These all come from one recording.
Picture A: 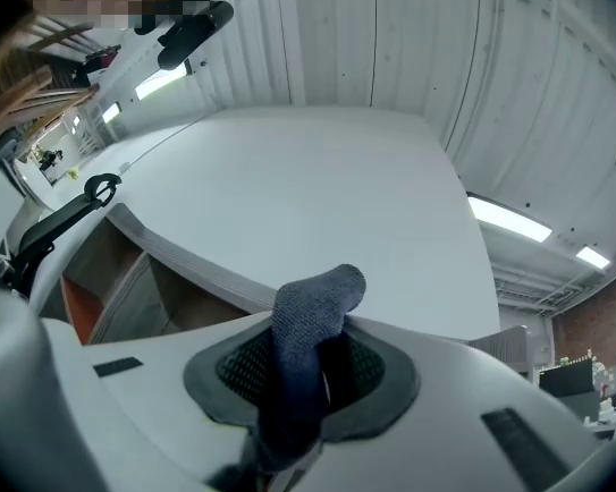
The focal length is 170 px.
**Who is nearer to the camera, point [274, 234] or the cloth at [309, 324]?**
the cloth at [309, 324]

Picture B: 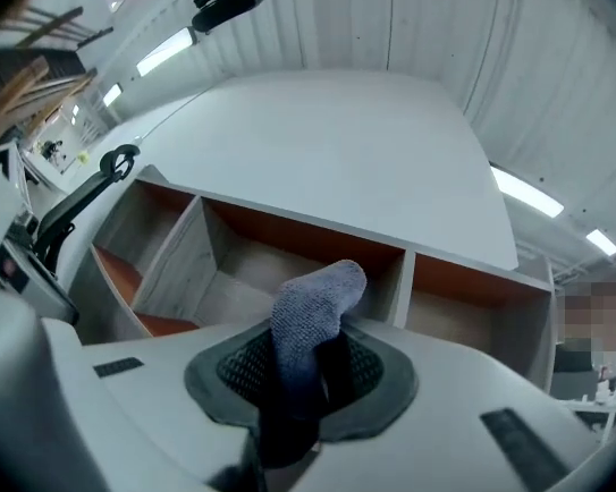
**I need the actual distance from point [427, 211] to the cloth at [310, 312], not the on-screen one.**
14.6 inches

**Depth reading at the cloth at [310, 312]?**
3.1 inches

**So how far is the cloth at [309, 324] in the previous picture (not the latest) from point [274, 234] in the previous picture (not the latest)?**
12.7 inches

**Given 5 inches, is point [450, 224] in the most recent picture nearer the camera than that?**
no

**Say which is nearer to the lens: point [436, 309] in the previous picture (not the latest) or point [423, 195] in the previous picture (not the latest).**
point [436, 309] in the previous picture (not the latest)

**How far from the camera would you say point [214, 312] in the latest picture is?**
11.7 inches

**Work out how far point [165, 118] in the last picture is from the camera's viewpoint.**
35.5 inches

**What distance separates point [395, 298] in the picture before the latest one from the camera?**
11.2 inches

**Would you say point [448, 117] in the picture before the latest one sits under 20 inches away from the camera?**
no

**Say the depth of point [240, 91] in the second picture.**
32.2 inches

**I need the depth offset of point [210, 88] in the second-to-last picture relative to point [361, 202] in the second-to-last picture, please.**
28.0 inches

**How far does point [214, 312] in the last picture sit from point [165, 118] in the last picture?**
63.3 inches

